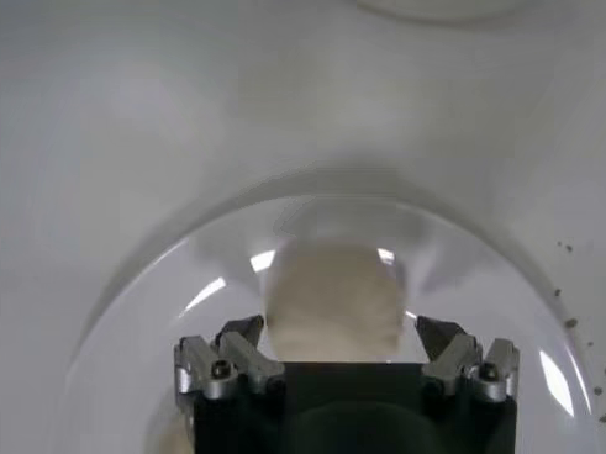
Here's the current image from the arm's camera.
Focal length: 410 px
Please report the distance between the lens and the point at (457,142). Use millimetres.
Estimated at 269 mm.
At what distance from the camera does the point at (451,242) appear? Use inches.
Close to 9.8 in.
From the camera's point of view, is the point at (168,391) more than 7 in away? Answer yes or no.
Yes.
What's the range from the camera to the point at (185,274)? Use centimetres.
Depth: 24.7 cm.
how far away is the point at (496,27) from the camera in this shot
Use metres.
Approximately 0.277 m.
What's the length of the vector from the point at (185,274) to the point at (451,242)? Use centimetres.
It comes to 16.5 cm.
